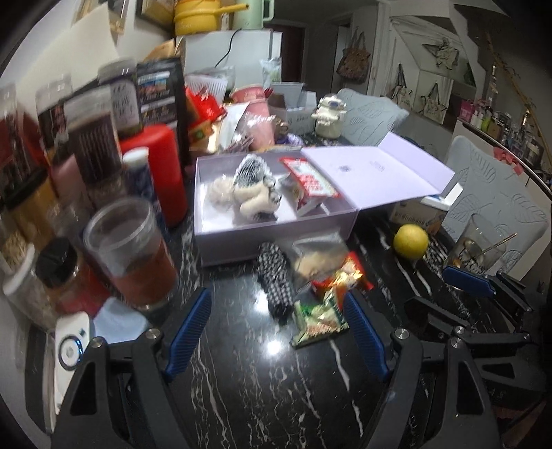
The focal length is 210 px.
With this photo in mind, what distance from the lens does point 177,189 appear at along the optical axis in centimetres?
30.1

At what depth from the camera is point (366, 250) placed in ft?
1.018

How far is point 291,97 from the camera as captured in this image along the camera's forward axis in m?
0.657

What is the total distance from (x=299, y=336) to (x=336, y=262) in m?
0.111

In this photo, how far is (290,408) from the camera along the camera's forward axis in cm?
15.2

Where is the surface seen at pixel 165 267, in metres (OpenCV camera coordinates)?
(-0.119, 0.037, 0.207)

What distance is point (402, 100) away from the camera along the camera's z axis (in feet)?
5.017

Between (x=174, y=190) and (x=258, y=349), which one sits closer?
(x=258, y=349)

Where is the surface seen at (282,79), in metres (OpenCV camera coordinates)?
(0.141, -2.774, 3.095)

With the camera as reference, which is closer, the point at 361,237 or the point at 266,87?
the point at 361,237

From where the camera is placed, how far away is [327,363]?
189mm

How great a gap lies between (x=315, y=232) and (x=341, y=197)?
8.9 cm

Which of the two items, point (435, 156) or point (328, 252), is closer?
point (328, 252)

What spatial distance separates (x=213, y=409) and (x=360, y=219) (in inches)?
14.41

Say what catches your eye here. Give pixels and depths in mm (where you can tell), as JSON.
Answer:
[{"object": "green packet", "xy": [319, 319], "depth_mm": 208}, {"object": "plush toy", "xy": [254, 193], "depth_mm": 299}, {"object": "red snack packet", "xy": [309, 181], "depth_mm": 323}, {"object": "open lilac box", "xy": [242, 238], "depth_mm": 256}, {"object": "clear bag", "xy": [317, 256]}, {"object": "lemon", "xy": [411, 242], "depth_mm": 270}]

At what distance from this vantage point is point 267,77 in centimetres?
56.2

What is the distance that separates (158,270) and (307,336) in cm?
16.8

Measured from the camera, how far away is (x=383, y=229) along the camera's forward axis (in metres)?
0.350
